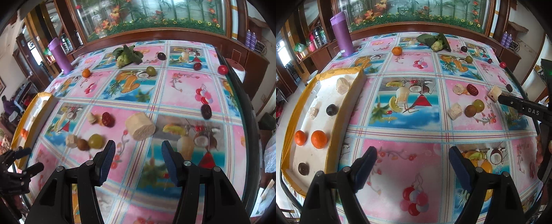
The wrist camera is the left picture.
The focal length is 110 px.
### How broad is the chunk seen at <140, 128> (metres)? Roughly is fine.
around 0.03 m

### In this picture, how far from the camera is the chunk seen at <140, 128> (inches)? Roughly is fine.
around 5 in

